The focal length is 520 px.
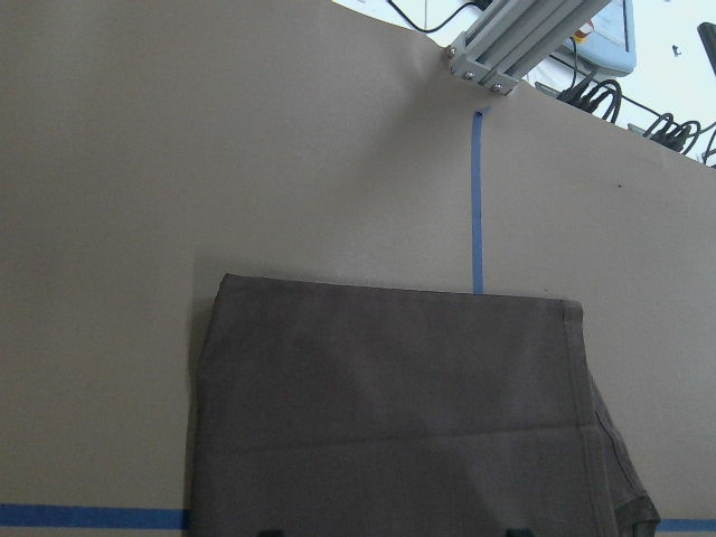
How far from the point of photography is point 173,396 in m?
0.302

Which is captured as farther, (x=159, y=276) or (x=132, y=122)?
(x=132, y=122)

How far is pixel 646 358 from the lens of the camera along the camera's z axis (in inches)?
19.17

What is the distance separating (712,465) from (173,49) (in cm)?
58.4

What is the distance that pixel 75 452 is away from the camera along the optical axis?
273 mm

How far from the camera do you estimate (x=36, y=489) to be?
10.27 inches

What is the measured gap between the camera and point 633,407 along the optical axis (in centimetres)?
46.0

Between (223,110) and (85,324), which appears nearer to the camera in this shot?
(85,324)

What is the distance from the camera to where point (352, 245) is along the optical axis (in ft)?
1.261

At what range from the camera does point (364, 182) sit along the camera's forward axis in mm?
405

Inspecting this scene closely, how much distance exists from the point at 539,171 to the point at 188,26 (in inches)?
13.02

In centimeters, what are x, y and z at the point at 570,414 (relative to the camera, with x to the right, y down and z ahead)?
(17.3, 11.7, 42.6)

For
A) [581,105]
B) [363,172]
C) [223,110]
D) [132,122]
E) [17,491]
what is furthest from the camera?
[581,105]

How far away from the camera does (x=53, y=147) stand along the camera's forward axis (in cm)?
31.2

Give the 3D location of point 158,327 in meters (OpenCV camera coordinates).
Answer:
(-0.119, 0.033, 0.309)

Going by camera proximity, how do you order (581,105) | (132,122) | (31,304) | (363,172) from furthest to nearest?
(581,105) > (363,172) > (132,122) > (31,304)

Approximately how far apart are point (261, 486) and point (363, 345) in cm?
11.1

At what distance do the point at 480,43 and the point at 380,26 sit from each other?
0.089 metres

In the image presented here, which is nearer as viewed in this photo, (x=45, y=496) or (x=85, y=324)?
(x=45, y=496)

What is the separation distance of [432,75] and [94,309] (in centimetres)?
34.2

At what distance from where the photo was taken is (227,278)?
329mm

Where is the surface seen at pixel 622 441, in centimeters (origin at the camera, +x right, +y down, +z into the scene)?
(22.4, 14.4, 44.1)

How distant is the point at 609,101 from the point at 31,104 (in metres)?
0.647
